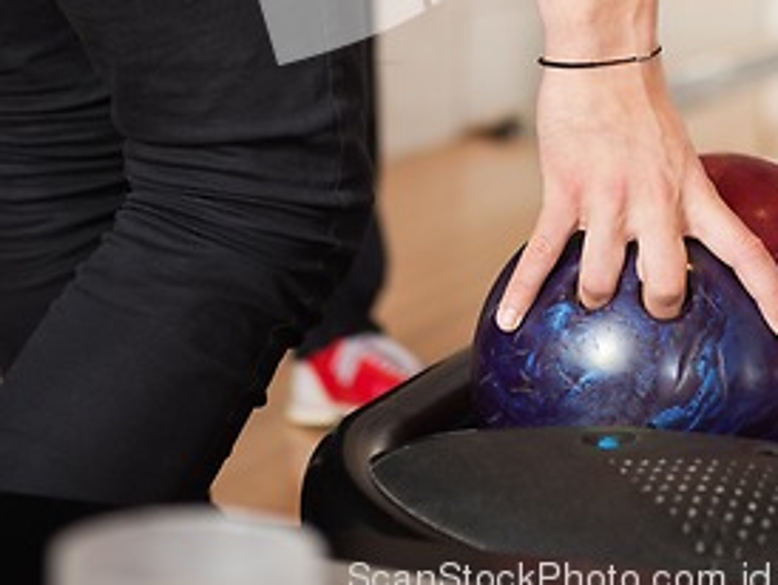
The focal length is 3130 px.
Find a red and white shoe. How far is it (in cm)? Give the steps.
Pixel: (347, 379)
Edges: (288, 407), (407, 350)
Apparent size = √((407 − 288)² + (407 − 350)²) = 132 px
Real size ≈ 13.3 cm
Depth = focal length × real size ÷ apparent size = 3130 × 13.3 ÷ 132 = 315.4 cm
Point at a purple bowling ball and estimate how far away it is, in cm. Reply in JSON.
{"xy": [645, 359], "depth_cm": 185.8}
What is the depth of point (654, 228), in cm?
183.2
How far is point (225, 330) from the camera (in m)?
1.79
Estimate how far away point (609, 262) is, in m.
1.84
